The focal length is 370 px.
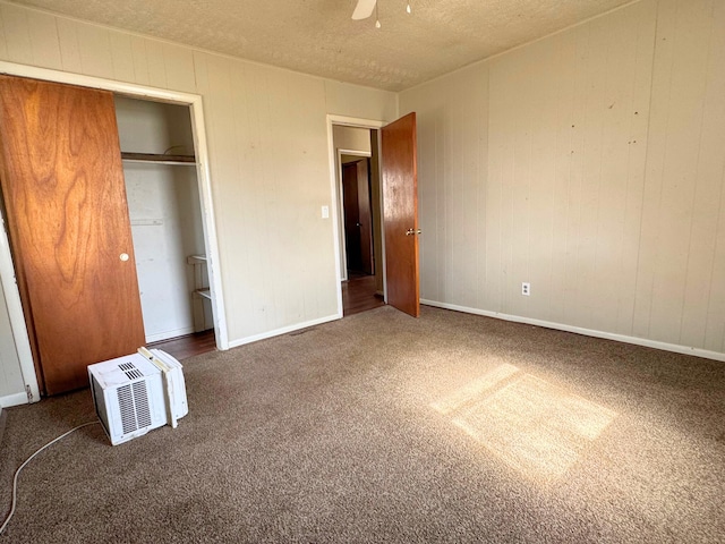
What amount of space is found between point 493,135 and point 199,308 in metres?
3.44

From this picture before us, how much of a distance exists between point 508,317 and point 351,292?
88.8 inches

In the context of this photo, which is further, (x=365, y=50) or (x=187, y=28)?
(x=365, y=50)

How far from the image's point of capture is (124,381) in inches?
76.4

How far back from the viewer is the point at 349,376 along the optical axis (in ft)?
8.54

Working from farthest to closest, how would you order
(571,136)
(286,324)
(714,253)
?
(286,324), (571,136), (714,253)

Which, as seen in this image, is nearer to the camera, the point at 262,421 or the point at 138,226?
the point at 262,421

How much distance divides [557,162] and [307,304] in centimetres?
265

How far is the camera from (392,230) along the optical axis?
4.18 metres

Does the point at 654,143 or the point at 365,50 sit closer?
the point at 654,143

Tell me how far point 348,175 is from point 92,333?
16.5 feet

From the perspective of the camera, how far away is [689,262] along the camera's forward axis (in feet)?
8.49

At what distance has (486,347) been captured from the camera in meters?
3.03

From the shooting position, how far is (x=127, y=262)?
2734 millimetres

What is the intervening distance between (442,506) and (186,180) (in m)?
3.62

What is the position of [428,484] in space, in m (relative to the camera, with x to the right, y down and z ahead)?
(0.28, 0.90, 1.56)

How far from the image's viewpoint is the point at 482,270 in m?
3.83

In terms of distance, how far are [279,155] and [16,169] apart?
1.85 metres

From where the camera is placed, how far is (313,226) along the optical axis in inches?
148

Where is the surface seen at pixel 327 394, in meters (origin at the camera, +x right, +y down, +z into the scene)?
(-0.22, 0.79, 2.36)

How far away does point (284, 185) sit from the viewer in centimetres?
351

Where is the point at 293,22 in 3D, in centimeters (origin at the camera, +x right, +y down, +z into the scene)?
(-48, -176, 259)

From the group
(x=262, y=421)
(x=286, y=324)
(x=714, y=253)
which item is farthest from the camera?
(x=286, y=324)
